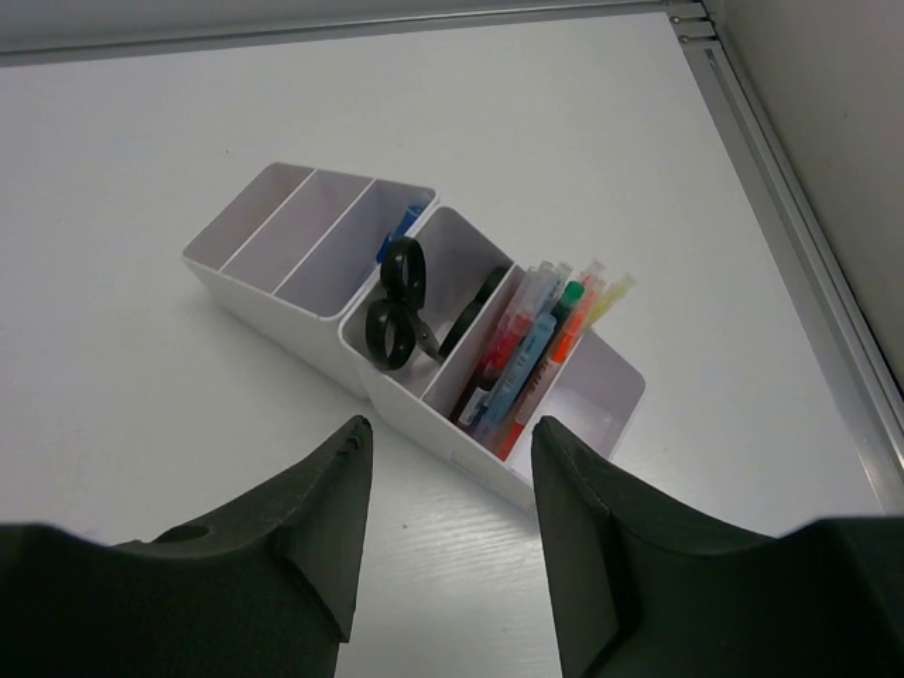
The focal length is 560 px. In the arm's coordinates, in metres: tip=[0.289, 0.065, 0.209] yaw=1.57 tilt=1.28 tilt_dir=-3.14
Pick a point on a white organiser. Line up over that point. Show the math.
White organiser: pixel (284, 257)
Spot straight below the gripper: (457, 531)
Error right in the image ≈ -0.111 m
Error up in the image ≈ 0.163 m
Image right, in the arm's axes = (cos(yaw), sin(yaw)) = (cos(1.57), sin(1.57)) = (0.001, 1.000)
Image up, in the arm's axes = (-sin(yaw), cos(yaw)) = (-1.000, 0.001)
Move = error right × image right + error up × image up = -0.111 × (0.001, 1.000) + 0.163 × (-1.000, 0.001) = (-0.163, -0.111) m
Target = tip + move = (0.289, 0.065) + (-0.163, -0.111) = (0.126, -0.046) m
Distance to move = √((-0.163)² + (-0.111)²) = 0.197 m
Lined up before moving (within 0.02 m)? 0.197 ≥ 0.02, so no
